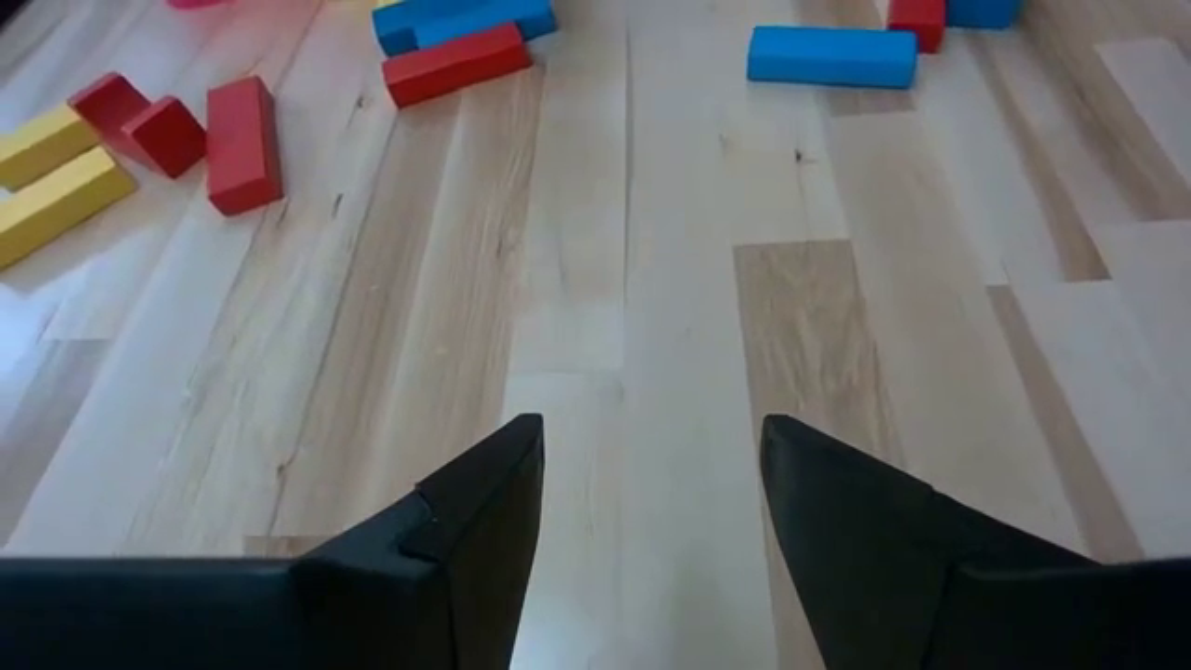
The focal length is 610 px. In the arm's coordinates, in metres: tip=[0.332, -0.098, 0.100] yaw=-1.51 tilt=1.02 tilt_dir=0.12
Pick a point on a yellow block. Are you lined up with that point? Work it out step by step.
Yellow block: pixel (67, 196)
Where the gripper would land if it went straight down: (668, 589)
Error right in the picture ≈ -0.276 m
Error up in the picture ≈ 0.183 m
Picture right, in the arm's axes = (cos(yaw), sin(yaw)) = (cos(-1.51), sin(-1.51)) = (0.061, -0.998)
Picture up, in the arm's axes = (-sin(yaw), cos(yaw)) = (0.998, 0.061)
Move = error right × picture right + error up × picture up = -0.276 × (0.061, -0.998) + 0.183 × (0.998, 0.061) = (0.166, 0.287) m
Target = tip + move = (0.332, -0.098) + (0.166, 0.287) = (0.498, 0.189) m
Distance to move = √(0.166² + 0.287²) = 0.332 m
Lined up (within 0.02 m)? 0.332 ≥ 0.02, so no
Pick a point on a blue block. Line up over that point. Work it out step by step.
Blue block: pixel (842, 56)
Where the gripper would land if it went straight down: (668, 589)
Error right in the picture ≈ 0.097 m
Error up in the picture ≈ 0.221 m
Picture right, in the arm's axes = (cos(yaw), sin(yaw)) = (cos(-1.51), sin(-1.51)) = (0.061, -0.998)
Picture up, in the arm's axes = (-sin(yaw), cos(yaw)) = (0.998, 0.061)
Move = error right × picture right + error up × picture up = 0.097 × (0.061, -0.998) + 0.221 × (0.998, 0.061) = (0.226, -0.083) m
Target = tip + move = (0.332, -0.098) + (0.226, -0.083) = (0.558, -0.181) m
Distance to move = √(0.226² + (-0.083)²) = 0.241 m
Lined up before the move (within 0.02 m)? 0.241 ≥ 0.02, so no
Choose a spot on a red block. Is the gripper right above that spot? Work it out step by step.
Red block: pixel (428, 73)
Where the gripper would land if it went straight down: (668, 589)
Error right in the picture ≈ -0.105 m
Error up in the picture ≈ 0.249 m
Picture right, in the arm's axes = (cos(yaw), sin(yaw)) = (cos(-1.51), sin(-1.51)) = (0.061, -0.998)
Picture up, in the arm's axes = (-sin(yaw), cos(yaw)) = (0.998, 0.061)
Move = error right × picture right + error up × picture up = -0.105 × (0.061, -0.998) + 0.249 × (0.998, 0.061) = (0.242, 0.120) m
Target = tip + move = (0.332, -0.098) + (0.242, 0.120) = (0.574, 0.022) m
Distance to move = √(0.242² + 0.120²) = 0.270 m
Lined up (within 0.02 m)? 0.270 ≥ 0.02, so no
